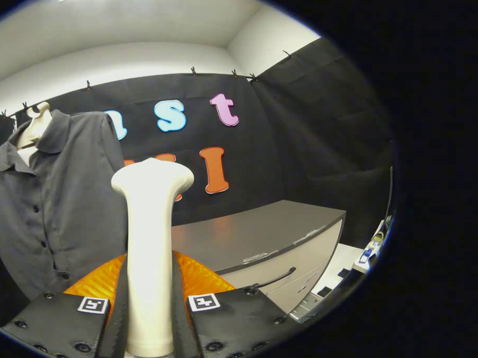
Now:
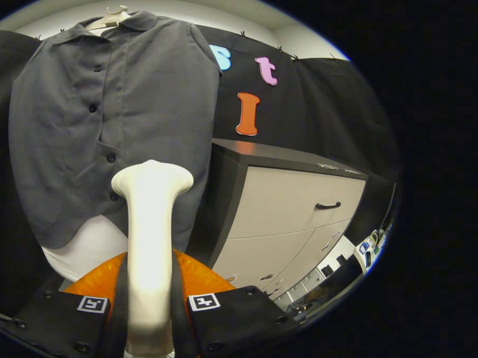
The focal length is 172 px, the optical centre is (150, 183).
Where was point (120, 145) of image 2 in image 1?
[68, 269]
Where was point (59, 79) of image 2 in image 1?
[15, 214]
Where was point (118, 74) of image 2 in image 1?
[50, 215]
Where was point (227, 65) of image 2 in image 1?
[182, 122]
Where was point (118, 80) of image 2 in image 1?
[51, 222]
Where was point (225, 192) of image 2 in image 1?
hidden
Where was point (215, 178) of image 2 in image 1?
hidden
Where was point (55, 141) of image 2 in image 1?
[29, 264]
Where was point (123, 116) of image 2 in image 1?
[64, 251]
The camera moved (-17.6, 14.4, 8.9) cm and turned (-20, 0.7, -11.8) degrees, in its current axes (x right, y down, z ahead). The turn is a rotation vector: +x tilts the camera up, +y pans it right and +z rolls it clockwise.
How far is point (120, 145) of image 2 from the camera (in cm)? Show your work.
In image 1: (68, 269)
Lens distortion: too large to triangulate
Depth by eye ≈ 28.1 cm
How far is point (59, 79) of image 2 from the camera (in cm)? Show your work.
In image 1: (15, 214)
Lens distortion: too large to triangulate
Depth by eye ≈ 25.2 cm
